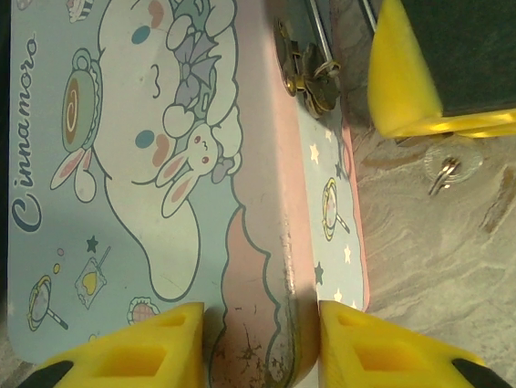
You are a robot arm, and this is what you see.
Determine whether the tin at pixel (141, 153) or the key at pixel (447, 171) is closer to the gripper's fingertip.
tin
